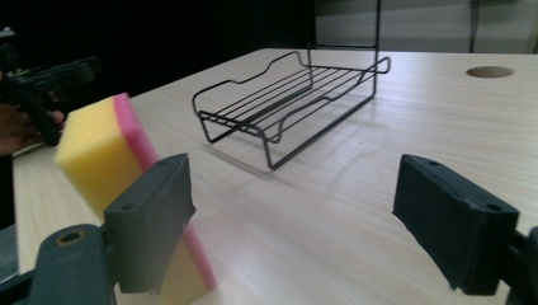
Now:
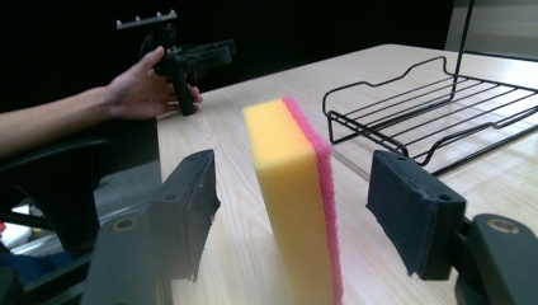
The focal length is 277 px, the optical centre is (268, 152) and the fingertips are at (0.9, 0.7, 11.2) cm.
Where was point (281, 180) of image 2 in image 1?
[92, 169]
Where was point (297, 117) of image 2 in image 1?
[119, 109]
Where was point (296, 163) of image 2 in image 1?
[101, 149]
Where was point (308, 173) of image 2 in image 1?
[121, 156]
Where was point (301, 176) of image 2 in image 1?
[113, 160]
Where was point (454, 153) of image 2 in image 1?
[311, 128]
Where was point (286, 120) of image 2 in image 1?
[106, 113]
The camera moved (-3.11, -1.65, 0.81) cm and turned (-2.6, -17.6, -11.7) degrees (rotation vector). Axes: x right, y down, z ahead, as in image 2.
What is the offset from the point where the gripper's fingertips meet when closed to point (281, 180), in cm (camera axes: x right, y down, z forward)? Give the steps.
Same point in image 1: (92, 169)
Lens distortion: small
With the camera's turn undone = (92, 169) rotated by (2.6, 17.6, 11.7) degrees = (195, 132)
Disparity in x = 195 - 281 = -86 px
Pixels from centre = 195 - 268 = -73 px
Depth = (focal length * move right - pixels from centre * move ahead) / disparity = (277 * (-3.11) - (-73) * 0.81) / (-86) = (-861.47 - (-59.13)) / (-86) = -802.34 / (-86) = 9.3 cm
Right of the camera = (x - centre x) * depth / focal length = (281 - 268) * 9.3 / 277 = 0.4 cm
Down from the camera = (y - centre y) * depth / focal length = (180 - 152) * 9.3 / 277 = 0.9 cm
From the fingertips = (right, down, depth) - fingertips = (0.4, 0.9, 9.3) - (0.9, 0.7, 11.2) = (-0.5, 0.2, -1.9) cm
Between the fingers? yes
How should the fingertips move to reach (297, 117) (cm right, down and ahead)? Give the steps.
Same point in image 1: (119, 109)
Lens distortion: small
With the camera's turn undone = (119, 109) rotated by (2.6, 17.6, 11.7) degrees = (226, 82)
Disparity in x = 226 - 297 = -71 px
Pixels from centre = 226 - 268 = -42 px
Depth = (focal length * move right - pixels from centre * move ahead) / disparity = (277 * (-3.11) - (-42) * 0.81) / (-71) = (-861.47 - (-34.02)) / (-71) = -827.45 / (-71) = 11.7 cm
Right of the camera = (x - centre x) * depth / focal length = (297 - 268) * 11.7 / 277 = 1.2 cm
Down from the camera = (y - centre y) * depth / focal length = (117 - 152) * 11.7 / 277 = -1.5 cm
From the fingertips = (right, down, depth) - fingertips = (1.2, -1.5, 11.7) - (0.9, 0.7, 11.2) = (0.3, -2.2, 0.5) cm
Between the fingers? no
